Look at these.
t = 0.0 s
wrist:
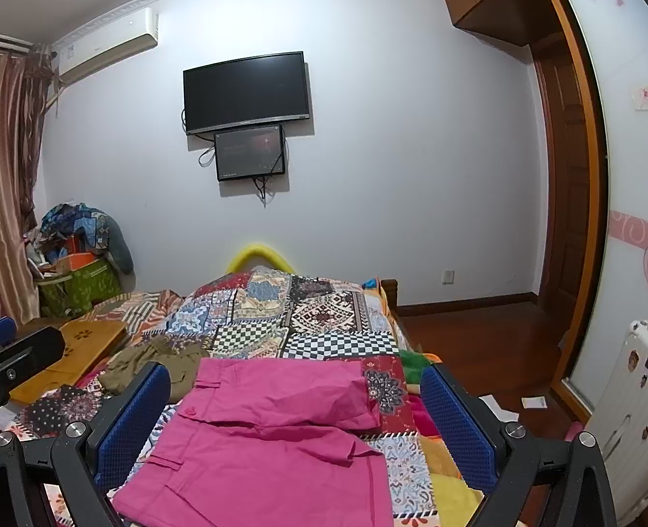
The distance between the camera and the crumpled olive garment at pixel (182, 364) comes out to 2 feet.
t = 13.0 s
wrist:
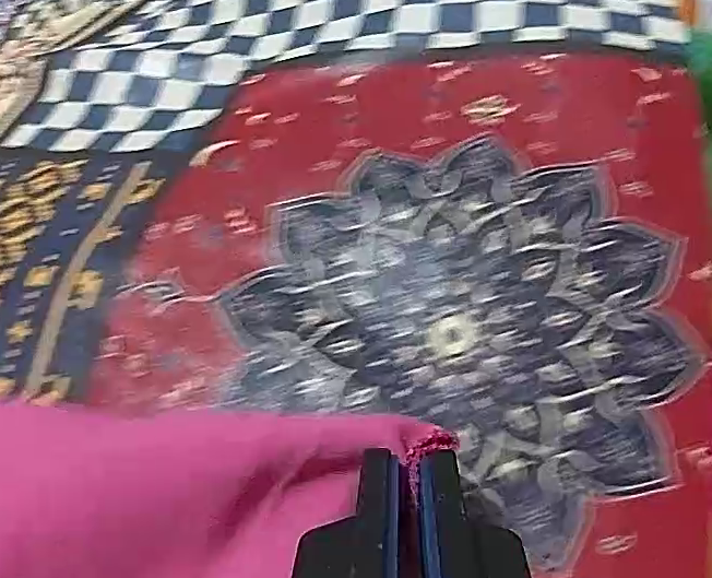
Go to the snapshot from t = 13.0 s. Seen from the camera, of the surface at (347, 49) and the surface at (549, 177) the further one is the surface at (347, 49).
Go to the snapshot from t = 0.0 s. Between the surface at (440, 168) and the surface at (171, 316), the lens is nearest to the surface at (171, 316).
